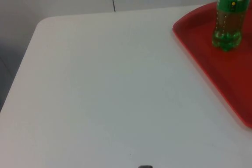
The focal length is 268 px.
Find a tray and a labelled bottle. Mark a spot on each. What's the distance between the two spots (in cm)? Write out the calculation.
Tray: pixel (237, 84), depth ≈ 53.2 cm
Labelled bottle: pixel (228, 26), depth ≈ 55.6 cm
Difference in the image plane ≈ 12.0 cm
Depth difference = 55.6 - 53.2 = 2.4 cm
Straight-line distance = √(difference in the image plane² + depth difference²) = √(12.0² + 2.4²) = 12.2 cm
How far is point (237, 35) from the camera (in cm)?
57.6
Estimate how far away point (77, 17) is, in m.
0.740
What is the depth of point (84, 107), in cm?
52.5
